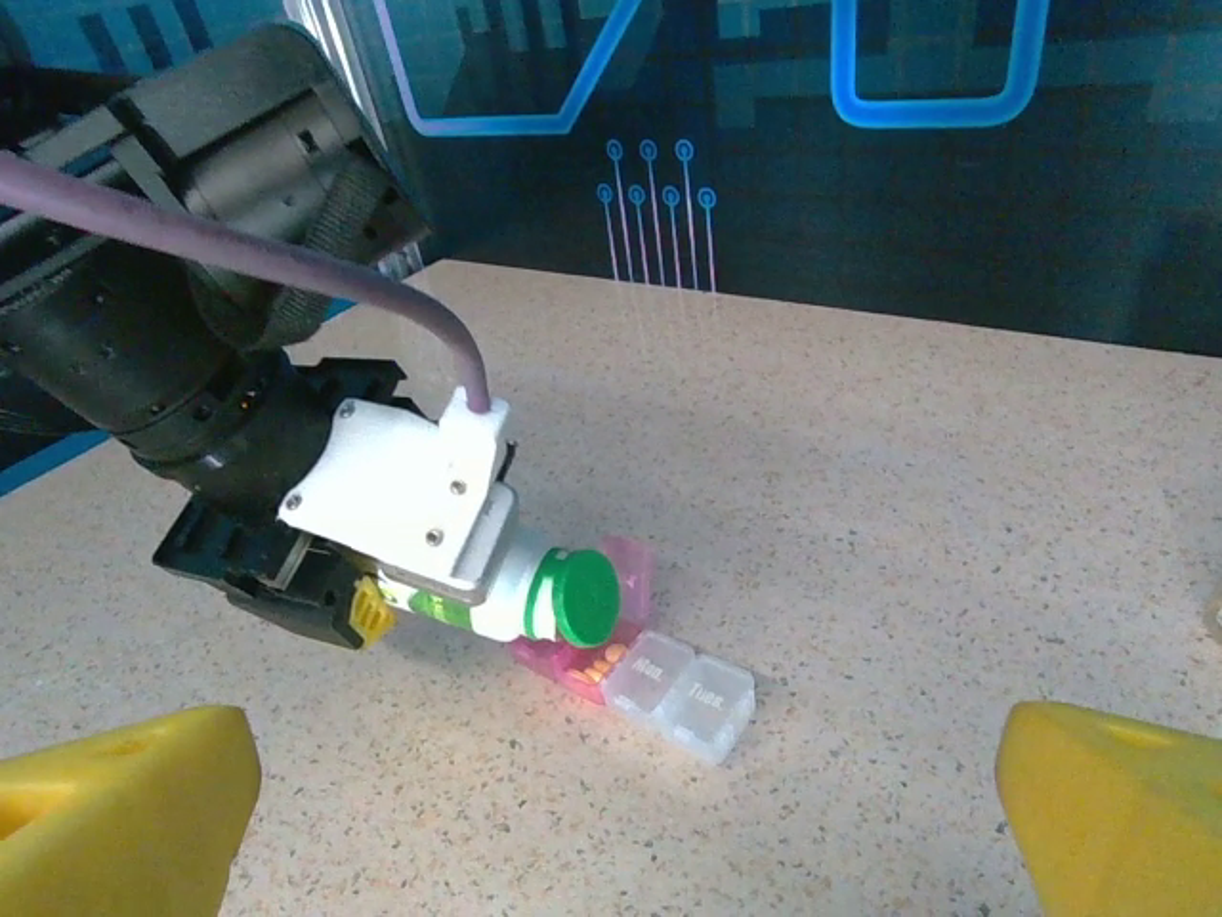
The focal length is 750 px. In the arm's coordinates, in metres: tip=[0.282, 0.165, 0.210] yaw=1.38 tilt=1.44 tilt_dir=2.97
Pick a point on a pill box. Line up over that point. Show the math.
Pill box: at (684, 692)
Spot straight below the gripper: below the picture
Gap right in the picture ≈ 0.000 m
Gap up in the picture ≈ 0.148 m
Picture right, in the arm's axes = (cos(yaw), sin(yaw)) = (cos(1.38), sin(1.38)) = (0.190, 0.982)
Picture up, in the arm's axes = (-sin(yaw), cos(yaw)) = (-0.982, 0.190)
Move = gap right × picture right + gap up × picture up = 0.000 × (0.190, 0.982) + 0.148 × (-0.982, 0.190) = (-0.145, 0.028) m
Goal = tip + move = (0.282, 0.165) + (-0.145, 0.028) = (0.137, 0.193) m
Length of the move = √((-0.145)² + 0.028²) = 0.148 m
Lined up to begin with (within 0.02 m)? 0.148 ≥ 0.02, so no
